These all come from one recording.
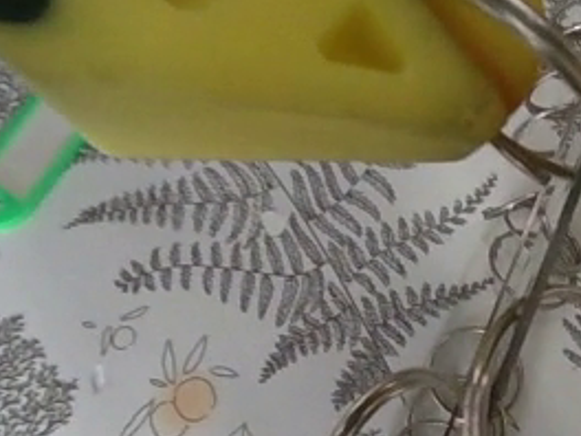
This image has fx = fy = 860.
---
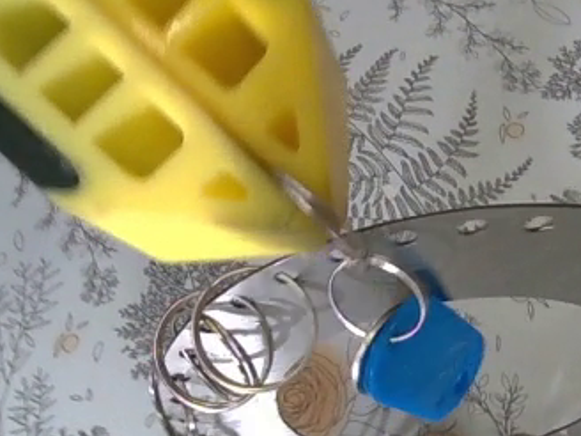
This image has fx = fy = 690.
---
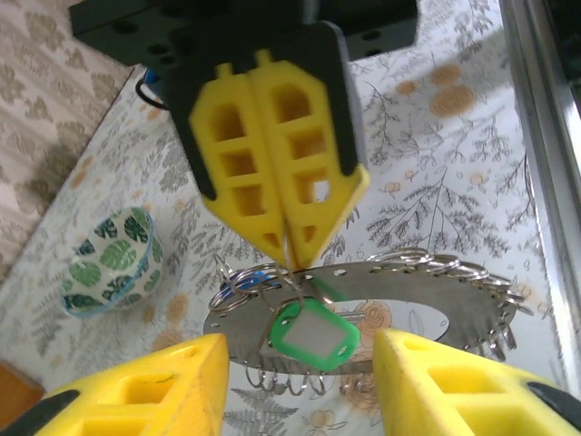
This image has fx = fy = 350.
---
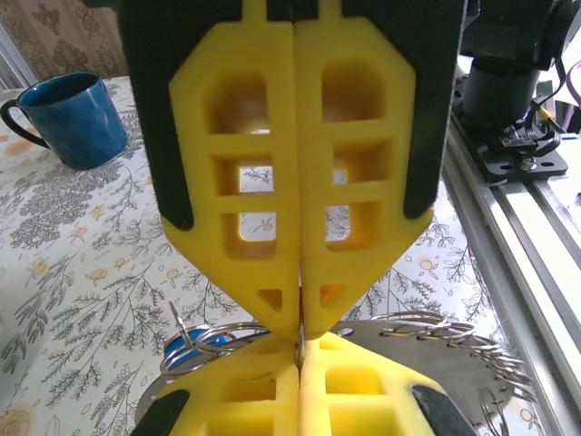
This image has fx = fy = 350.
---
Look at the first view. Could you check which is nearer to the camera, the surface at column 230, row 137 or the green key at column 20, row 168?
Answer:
The surface at column 230, row 137.
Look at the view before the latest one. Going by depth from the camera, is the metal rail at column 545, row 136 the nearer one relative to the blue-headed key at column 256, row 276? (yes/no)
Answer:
No.
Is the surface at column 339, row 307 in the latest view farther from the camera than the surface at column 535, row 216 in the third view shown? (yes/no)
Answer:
No.
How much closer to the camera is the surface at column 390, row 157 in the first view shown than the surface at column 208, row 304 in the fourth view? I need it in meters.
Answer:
0.192 m.
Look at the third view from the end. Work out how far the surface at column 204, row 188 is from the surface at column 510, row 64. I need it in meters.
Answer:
Approximately 0.236 m.
